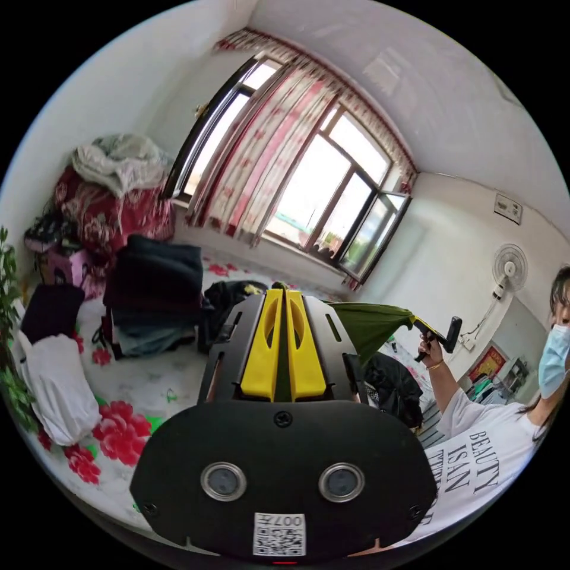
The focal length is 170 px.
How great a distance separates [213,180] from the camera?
1.305 meters

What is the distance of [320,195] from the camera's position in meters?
1.987

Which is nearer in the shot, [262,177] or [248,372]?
[248,372]

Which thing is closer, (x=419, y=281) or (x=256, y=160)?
(x=256, y=160)

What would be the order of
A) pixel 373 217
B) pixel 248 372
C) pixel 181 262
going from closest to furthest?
1. pixel 248 372
2. pixel 181 262
3. pixel 373 217

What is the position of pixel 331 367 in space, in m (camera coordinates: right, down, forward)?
(0.020, 0.035, 0.070)

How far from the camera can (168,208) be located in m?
1.211

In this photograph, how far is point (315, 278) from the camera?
93.81 inches

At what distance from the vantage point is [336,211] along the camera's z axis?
2199 millimetres

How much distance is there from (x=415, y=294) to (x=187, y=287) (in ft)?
8.293

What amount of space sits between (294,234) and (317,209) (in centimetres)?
46.9

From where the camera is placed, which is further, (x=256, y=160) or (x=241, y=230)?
(x=241, y=230)

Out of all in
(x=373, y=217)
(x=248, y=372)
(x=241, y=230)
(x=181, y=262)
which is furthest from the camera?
(x=373, y=217)

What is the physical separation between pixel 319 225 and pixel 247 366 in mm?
2388

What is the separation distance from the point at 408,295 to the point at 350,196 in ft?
5.387

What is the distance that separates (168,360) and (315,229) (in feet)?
7.270

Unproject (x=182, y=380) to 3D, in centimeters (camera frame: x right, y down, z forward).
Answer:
(-41.0, 35.1, 52.2)

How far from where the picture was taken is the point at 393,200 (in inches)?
79.77

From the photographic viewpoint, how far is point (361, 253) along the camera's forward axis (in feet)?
8.255

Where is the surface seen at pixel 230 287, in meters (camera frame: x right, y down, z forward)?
(-0.276, -0.016, 0.785)

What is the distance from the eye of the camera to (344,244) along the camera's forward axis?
2517mm

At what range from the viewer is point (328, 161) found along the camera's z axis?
1738 millimetres

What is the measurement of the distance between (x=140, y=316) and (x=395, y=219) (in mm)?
2734
